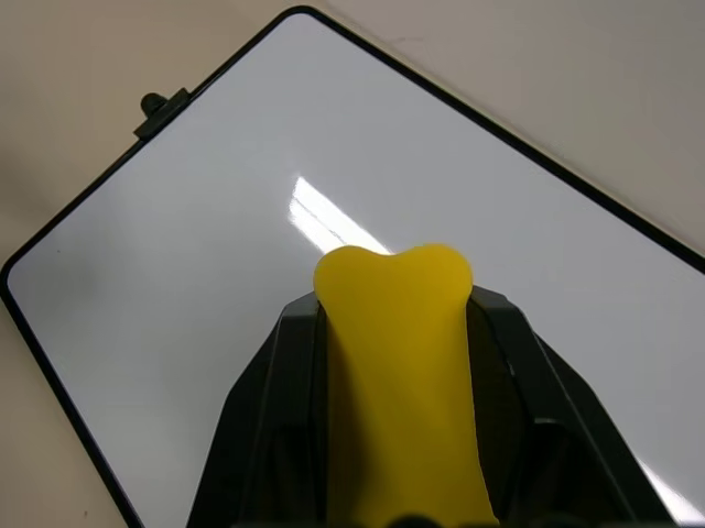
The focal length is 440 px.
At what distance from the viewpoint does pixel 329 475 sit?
0.263 ft

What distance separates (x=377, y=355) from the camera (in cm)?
8.5

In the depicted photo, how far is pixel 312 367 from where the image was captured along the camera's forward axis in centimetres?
6.9

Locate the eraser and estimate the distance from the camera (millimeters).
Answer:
[399, 364], 84 millimeters

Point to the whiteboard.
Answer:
(199, 210)

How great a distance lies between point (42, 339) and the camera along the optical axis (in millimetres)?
187

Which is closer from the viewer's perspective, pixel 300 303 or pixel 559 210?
pixel 300 303

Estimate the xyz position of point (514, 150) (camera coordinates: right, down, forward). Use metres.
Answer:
(0.067, -0.045, 0.172)

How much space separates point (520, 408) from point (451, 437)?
2.1cm

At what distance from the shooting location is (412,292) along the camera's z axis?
87 mm

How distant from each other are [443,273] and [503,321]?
0.02m

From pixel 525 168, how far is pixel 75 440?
0.681ft

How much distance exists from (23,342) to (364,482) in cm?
18.3

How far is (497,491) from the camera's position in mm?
71

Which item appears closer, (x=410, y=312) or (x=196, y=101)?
(x=410, y=312)

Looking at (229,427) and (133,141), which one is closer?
(229,427)

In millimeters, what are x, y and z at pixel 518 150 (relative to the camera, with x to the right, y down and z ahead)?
(68, -45, 172)

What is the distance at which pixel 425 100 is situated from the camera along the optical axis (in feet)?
0.61

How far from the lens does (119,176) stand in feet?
0.67
